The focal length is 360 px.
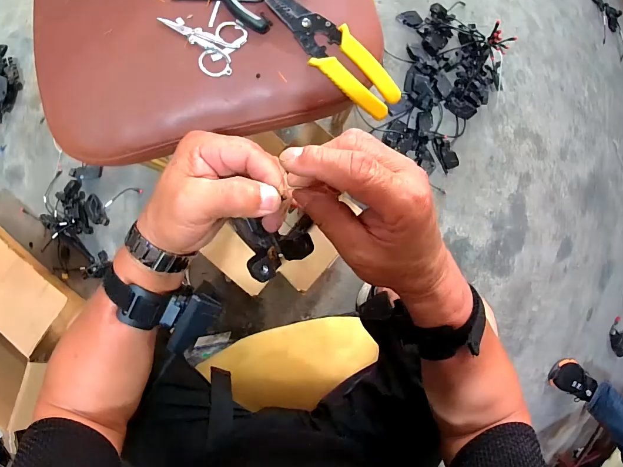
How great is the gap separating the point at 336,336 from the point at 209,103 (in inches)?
16.49

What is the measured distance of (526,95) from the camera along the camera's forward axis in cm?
78.6

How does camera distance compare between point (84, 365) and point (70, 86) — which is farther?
point (70, 86)

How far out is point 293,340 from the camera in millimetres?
573

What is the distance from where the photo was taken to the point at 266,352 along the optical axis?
1.847ft

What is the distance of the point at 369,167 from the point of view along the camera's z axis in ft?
0.643

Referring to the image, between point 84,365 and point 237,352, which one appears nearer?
point 84,365

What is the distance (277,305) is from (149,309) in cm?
56.9

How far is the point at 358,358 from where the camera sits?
1.840 feet

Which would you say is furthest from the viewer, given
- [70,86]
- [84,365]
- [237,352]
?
[237,352]

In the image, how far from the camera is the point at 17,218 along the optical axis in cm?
72.4

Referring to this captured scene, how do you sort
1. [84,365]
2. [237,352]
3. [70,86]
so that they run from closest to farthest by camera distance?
[84,365]
[70,86]
[237,352]

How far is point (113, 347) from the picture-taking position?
0.256 m

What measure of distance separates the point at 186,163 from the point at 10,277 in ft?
1.945

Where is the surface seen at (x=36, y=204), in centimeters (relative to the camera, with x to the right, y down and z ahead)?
(-70.7, -6.4, 73.9)

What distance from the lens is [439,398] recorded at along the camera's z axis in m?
0.299

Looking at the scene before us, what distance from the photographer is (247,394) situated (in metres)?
0.537

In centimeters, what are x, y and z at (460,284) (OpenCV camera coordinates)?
(11.9, 4.1, 26.7)

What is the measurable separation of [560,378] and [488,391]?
3.423 feet

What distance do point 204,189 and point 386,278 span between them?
5.25 inches

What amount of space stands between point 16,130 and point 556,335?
5.551ft

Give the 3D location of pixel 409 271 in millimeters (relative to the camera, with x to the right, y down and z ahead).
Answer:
(66, 26, 235)
